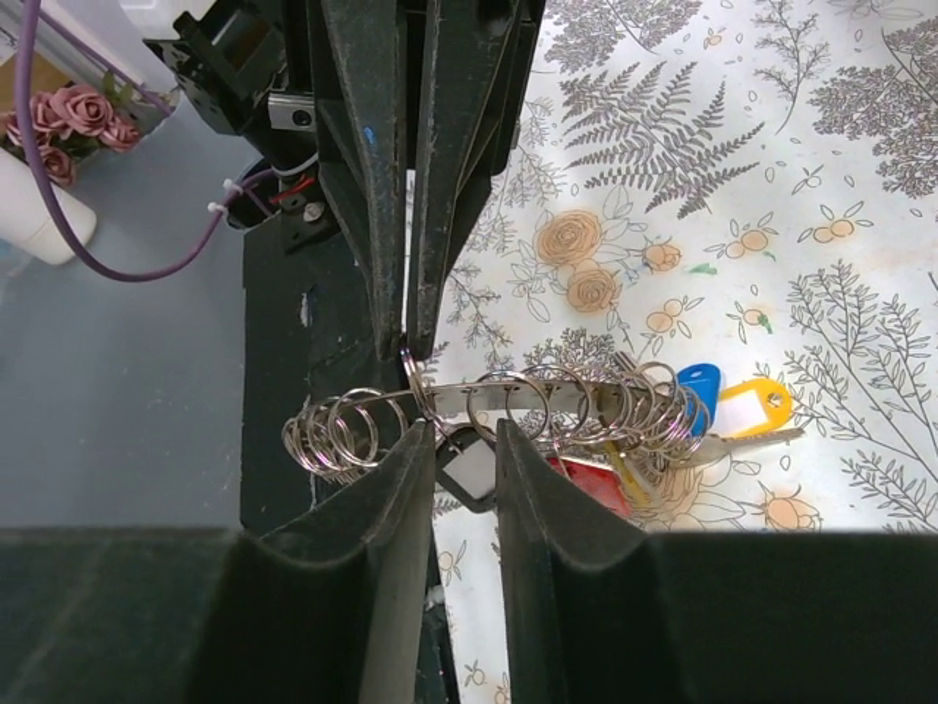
From the tips of the fingers, how far forward along the approach axis is the gold key (centimeters)?
Answer:
4.7 cm forward.
Side of the gold key with respect to the end effector: left or right?
Answer:
Going by the photo, right.
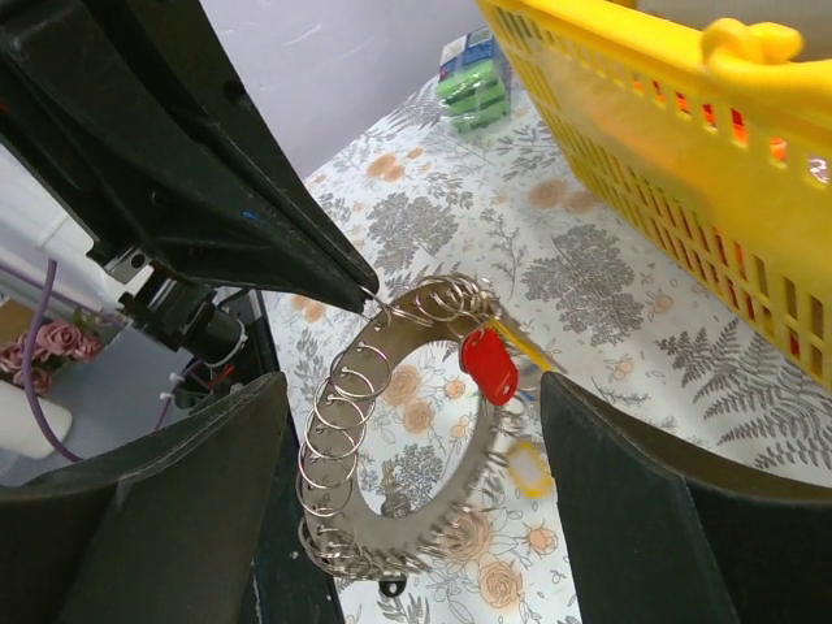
From the tips of the fingers, how far forward along the approach axis is the red key (centimeters)?
Answer:
3.8 cm forward.
Side of the red key with respect to the end effector: left or right?
Answer:
Going by the photo, right.
